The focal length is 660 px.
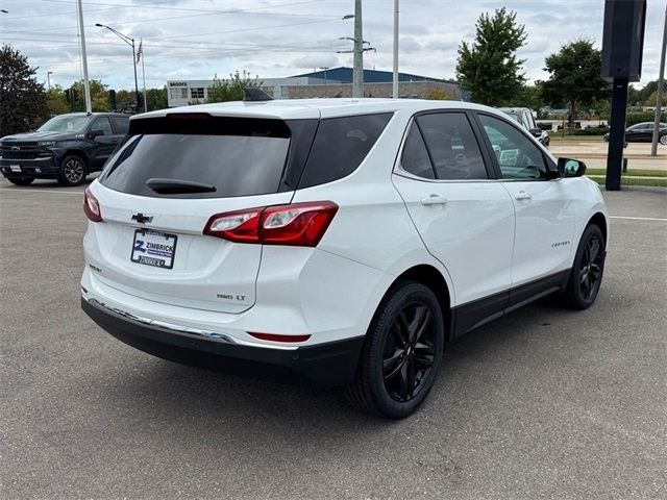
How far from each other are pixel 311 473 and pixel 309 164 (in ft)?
4.82

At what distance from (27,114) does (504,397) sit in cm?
4390

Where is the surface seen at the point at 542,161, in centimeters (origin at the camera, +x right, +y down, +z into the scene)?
(159, -67, 502)

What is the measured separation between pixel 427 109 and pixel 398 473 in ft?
6.98

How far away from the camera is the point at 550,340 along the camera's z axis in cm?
495

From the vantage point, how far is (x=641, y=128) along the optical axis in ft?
146

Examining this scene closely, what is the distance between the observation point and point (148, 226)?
3336 millimetres

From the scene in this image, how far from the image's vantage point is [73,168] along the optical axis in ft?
54.4

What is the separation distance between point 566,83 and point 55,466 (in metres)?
57.9

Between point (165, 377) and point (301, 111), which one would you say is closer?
point (301, 111)

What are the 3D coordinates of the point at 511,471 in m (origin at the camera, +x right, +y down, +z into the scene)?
(0.84, 1.05, 3.12)

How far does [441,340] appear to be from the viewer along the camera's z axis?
3.88 metres

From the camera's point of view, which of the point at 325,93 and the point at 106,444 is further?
the point at 325,93

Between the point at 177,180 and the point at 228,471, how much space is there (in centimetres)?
144

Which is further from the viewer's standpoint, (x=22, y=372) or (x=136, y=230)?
(x=22, y=372)

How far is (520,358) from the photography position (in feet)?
15.0

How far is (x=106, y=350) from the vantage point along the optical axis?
15.5 ft

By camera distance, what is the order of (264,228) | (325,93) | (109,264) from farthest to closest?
1. (325,93)
2. (109,264)
3. (264,228)

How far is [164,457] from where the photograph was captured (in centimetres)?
326

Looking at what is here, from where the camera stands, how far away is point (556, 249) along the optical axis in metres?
5.07

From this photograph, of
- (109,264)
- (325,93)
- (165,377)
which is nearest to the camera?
(109,264)

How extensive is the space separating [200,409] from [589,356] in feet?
8.75

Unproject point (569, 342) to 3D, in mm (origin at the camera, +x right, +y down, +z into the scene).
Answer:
(1748, 683, 4895)
